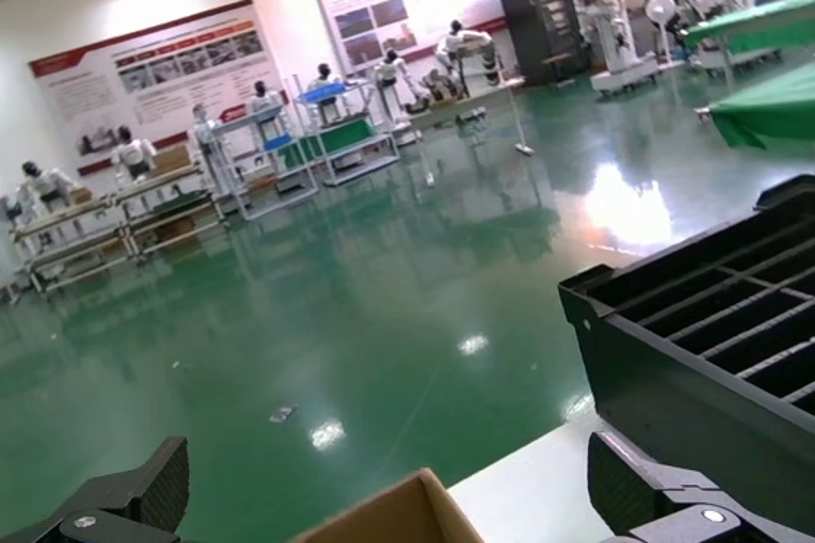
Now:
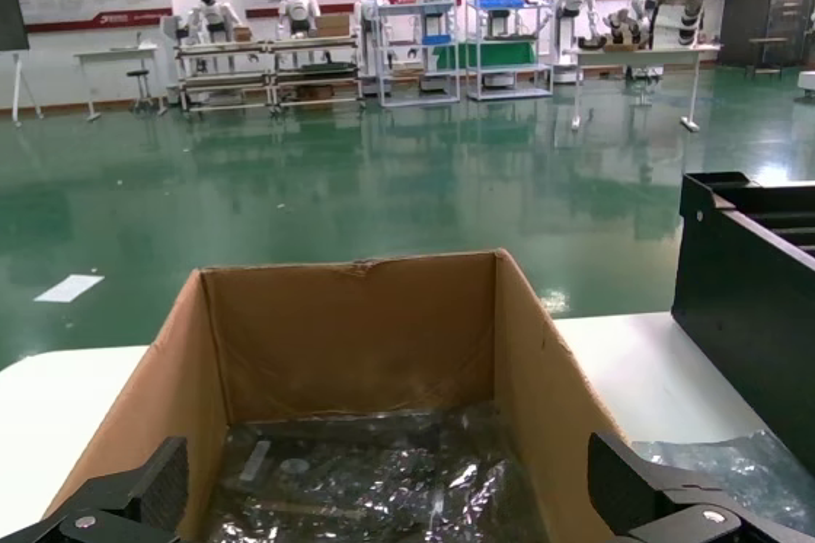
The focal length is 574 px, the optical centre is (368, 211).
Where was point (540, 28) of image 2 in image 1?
[368, 103]
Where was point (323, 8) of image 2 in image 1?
[157, 144]
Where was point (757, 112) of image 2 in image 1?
[573, 120]
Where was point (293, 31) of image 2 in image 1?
[133, 176]
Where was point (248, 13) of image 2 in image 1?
[80, 172]
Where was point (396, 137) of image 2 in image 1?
[271, 245]
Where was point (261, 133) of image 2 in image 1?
[132, 286]
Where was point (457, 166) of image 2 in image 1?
[339, 257]
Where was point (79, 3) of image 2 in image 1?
out of view
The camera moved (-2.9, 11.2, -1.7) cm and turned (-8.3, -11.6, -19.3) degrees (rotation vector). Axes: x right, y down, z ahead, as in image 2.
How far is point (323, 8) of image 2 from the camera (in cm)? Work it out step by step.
In image 1: (157, 144)
Lens distortion: small
Without the rotation = (157, 144) rotated by (8.3, 11.6, 19.3) degrees = (321, 17)
Parallax in y = 17 − 8 = 9 px, too small to triangulate
Depth ≈ 640.2 cm
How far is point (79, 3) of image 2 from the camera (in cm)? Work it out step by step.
In image 1: out of view, so can't triangulate
Depth ≈ 606.9 cm
